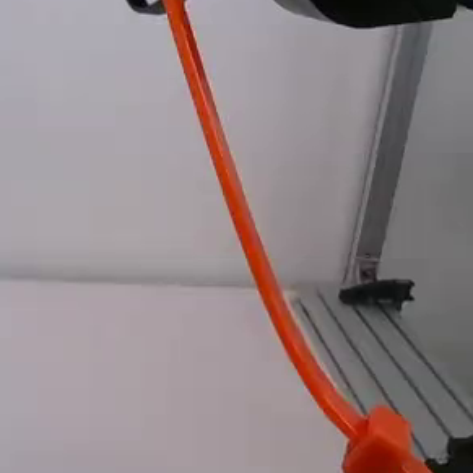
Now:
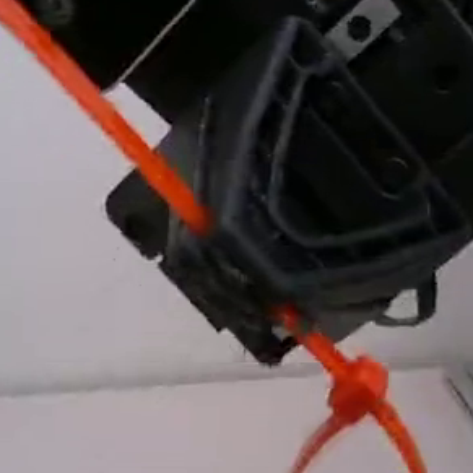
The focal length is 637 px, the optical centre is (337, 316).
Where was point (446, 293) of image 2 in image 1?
[304, 211]
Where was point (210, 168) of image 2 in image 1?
moved
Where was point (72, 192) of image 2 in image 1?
out of view
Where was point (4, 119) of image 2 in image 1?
out of view
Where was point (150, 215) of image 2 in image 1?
moved
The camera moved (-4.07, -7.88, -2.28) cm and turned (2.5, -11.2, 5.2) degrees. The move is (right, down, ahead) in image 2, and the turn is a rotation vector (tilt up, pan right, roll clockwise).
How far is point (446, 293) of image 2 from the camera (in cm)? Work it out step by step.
Same point in image 1: (304, 211)
Lens distortion: small
Corrected for the turn = (304, 211) rotated by (-2.5, 11.2, -5.2) degrees = (421, 236)
Parallax in y = 236 - 293 = -57 px
Pixels from centre = 236 - 316 = -80 px
Depth = (focal length · move down - pixels from centre · move ahead) / parallax = (637 · (-7.88) - (-80) · (-2.28)) / (-57) = (-5019.56 - 182.4) / (-57) = -5201.96 / (-57) = 91.3 cm
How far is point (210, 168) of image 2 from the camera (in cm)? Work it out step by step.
Same point in image 1: it moved, so can't triangulate
Depth ≈ 10.3 cm
